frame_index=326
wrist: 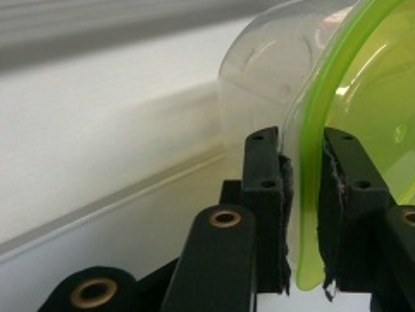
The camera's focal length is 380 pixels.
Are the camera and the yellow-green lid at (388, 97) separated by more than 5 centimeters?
yes
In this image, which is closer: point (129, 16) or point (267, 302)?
point (267, 302)
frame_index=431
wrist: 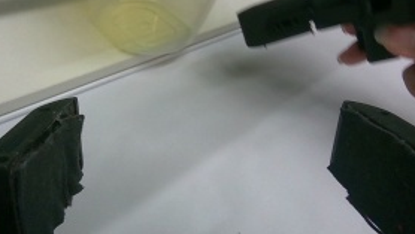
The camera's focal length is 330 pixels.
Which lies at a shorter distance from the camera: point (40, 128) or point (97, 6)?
point (40, 128)
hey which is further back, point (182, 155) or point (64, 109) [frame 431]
point (182, 155)
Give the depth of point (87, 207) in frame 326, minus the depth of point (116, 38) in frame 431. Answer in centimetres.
-5.5 centimeters
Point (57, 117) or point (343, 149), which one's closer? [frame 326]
point (343, 149)
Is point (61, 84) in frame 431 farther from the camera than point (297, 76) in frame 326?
yes
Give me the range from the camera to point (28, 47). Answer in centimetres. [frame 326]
19.9 centimeters
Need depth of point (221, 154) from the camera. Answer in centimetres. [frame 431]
20.4 centimeters
